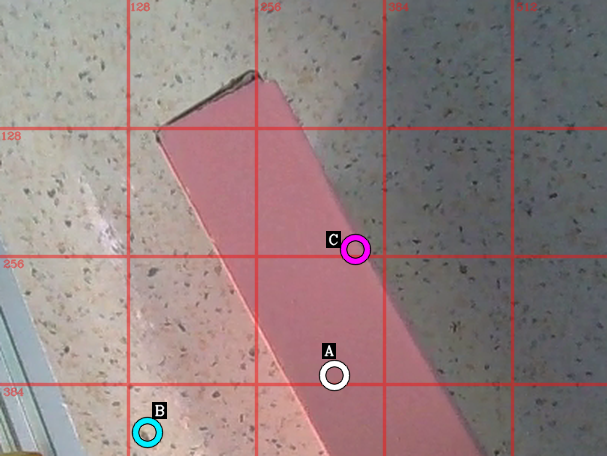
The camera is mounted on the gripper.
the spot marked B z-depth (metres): 0.263
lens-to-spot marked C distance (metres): 0.125
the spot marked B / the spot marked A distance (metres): 0.172
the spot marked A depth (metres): 0.121
